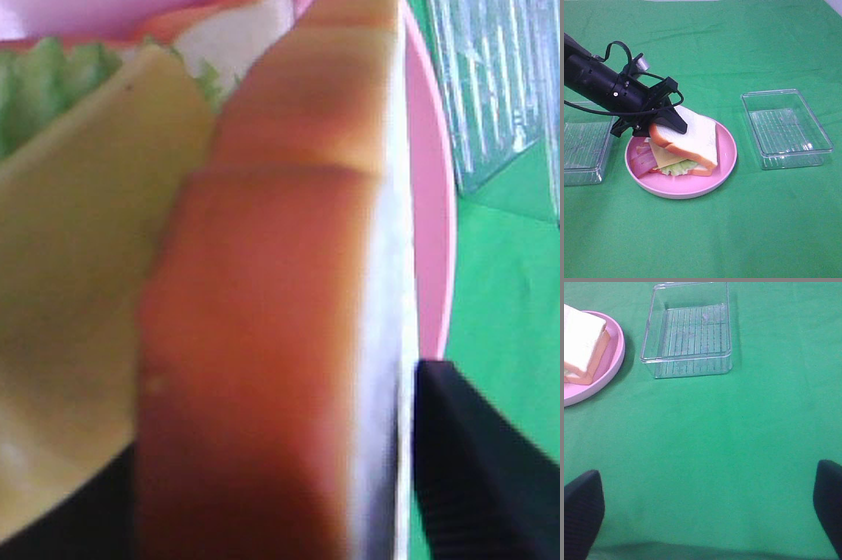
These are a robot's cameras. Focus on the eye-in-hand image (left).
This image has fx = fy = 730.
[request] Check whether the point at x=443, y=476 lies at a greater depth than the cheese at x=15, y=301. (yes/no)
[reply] No
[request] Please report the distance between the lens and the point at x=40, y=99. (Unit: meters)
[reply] 0.121 meters
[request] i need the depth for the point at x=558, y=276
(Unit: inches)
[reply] 13.0 inches
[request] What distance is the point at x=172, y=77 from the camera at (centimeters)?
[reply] 13.6 centimeters
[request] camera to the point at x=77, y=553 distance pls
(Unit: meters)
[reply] 0.071 meters
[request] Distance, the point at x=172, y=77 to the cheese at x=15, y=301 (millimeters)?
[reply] 49 millimeters
